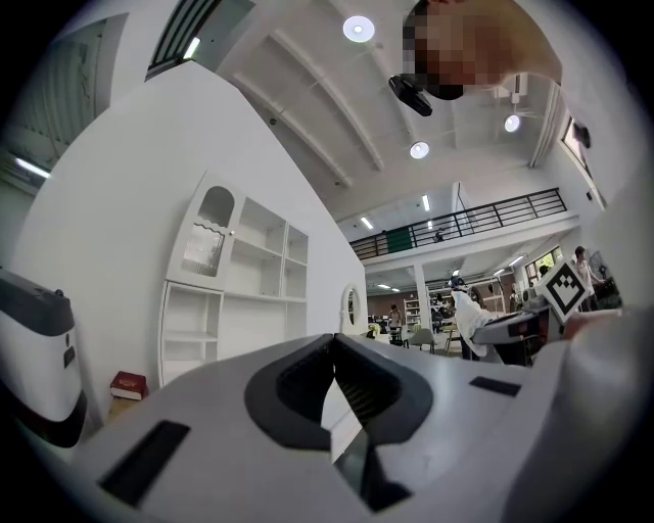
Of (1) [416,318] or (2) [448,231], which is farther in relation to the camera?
(1) [416,318]

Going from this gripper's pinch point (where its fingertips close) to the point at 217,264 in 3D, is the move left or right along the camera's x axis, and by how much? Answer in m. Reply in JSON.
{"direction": "left", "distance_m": 0.603}

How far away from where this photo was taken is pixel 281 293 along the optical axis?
1.069 m

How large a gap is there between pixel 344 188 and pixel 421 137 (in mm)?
3407

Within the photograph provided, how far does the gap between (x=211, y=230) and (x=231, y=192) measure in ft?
0.959

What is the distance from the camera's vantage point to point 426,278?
5237 millimetres

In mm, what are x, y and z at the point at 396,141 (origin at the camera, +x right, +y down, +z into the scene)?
(2248, -4000, 4212)

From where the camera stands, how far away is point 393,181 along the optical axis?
5.021 meters

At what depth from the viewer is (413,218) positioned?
18.220ft

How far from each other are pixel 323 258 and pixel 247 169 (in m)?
1.337

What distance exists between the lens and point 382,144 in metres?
4.408

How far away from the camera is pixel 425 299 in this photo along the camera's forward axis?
12.301ft

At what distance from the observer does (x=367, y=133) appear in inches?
161.63

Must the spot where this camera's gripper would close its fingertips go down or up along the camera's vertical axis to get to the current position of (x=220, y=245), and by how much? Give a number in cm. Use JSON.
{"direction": "up", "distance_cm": 13.0}

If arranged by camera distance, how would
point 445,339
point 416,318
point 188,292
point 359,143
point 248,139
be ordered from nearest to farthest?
point 188,292 < point 248,139 < point 445,339 < point 359,143 < point 416,318

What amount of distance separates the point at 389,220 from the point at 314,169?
3.495m

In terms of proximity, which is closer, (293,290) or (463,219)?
(293,290)

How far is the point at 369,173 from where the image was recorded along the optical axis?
5.487 meters

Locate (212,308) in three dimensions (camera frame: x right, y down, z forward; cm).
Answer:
(-69.3, 29.0, 75.1)

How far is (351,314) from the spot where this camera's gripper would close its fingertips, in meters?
2.442

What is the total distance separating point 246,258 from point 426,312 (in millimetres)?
4342

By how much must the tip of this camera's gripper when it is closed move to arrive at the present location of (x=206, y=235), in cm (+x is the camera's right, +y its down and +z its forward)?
(-65.6, -18.1, 56.9)

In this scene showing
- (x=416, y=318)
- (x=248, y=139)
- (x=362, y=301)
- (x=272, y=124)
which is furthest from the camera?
(x=416, y=318)

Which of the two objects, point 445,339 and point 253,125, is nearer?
point 253,125

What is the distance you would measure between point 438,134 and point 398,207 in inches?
119.84

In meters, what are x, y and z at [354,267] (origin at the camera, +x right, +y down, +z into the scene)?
(0.431, 0.137, 2.772)

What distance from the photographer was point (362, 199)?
18.064 ft
